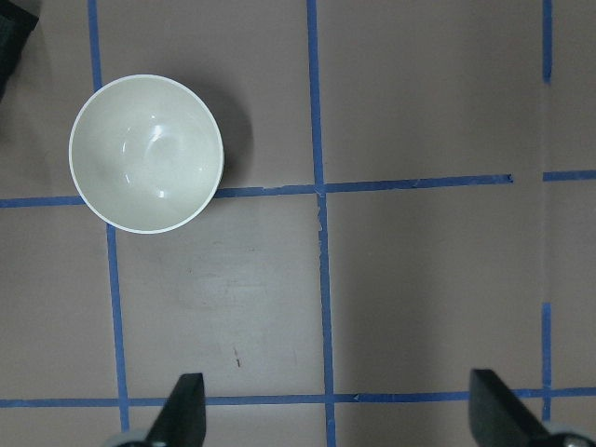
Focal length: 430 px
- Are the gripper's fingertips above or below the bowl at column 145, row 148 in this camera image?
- below
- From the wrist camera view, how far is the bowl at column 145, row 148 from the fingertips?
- about 388 mm
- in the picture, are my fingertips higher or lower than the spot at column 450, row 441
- higher
